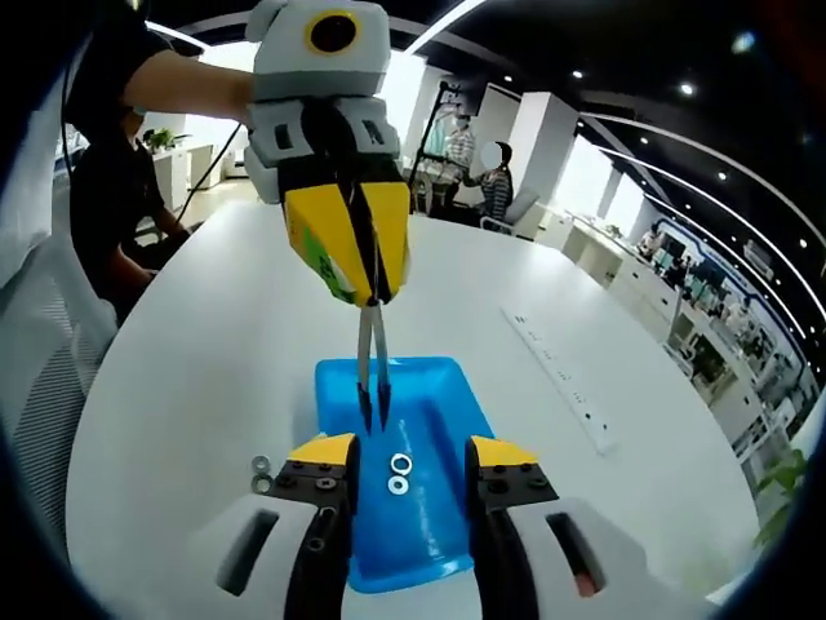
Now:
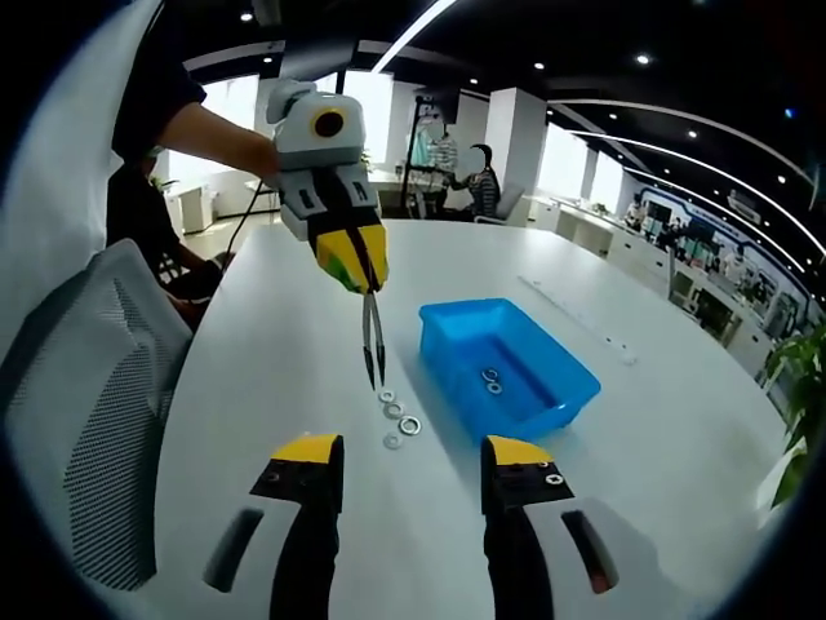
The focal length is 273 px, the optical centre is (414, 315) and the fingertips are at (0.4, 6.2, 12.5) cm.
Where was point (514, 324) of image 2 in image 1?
[452, 392]
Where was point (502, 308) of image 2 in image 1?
[445, 368]
